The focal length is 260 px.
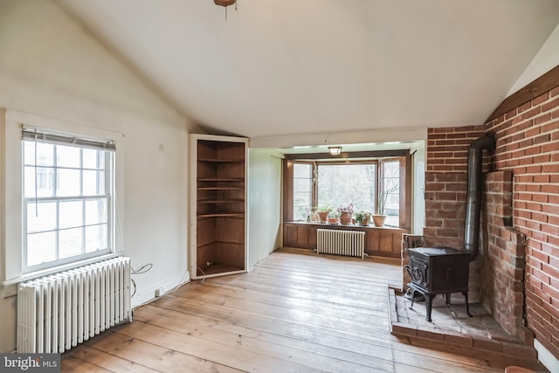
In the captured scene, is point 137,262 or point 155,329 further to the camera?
point 137,262

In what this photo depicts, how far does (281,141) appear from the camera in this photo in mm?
3895

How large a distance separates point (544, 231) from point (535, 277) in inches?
16.4

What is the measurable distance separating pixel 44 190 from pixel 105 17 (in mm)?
1630

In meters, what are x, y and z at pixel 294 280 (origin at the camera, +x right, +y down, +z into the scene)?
(0.23, 1.42, 3.85)

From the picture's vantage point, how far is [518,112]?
2.35 meters

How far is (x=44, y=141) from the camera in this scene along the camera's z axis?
2135 mm

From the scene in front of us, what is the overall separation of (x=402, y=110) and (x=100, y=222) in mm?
3485

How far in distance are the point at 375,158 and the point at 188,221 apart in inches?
154

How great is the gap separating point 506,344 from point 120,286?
11.7 ft

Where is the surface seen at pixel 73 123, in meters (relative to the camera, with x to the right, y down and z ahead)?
(-1.88, -0.57, 2.33)

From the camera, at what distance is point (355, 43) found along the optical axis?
2.15m

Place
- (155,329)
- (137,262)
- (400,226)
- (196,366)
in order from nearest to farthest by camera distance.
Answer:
(196,366) < (155,329) < (137,262) < (400,226)

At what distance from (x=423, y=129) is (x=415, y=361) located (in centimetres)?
246

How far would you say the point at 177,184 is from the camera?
11.7 ft

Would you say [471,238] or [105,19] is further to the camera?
[471,238]

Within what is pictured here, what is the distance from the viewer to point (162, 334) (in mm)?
2451

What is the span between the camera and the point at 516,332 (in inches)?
88.8

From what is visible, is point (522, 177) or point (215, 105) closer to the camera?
point (522, 177)

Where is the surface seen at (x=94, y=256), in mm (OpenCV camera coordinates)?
(-1851, 700, 2559)

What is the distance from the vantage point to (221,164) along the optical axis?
4453 millimetres

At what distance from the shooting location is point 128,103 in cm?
284

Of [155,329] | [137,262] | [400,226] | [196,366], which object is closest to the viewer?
[196,366]
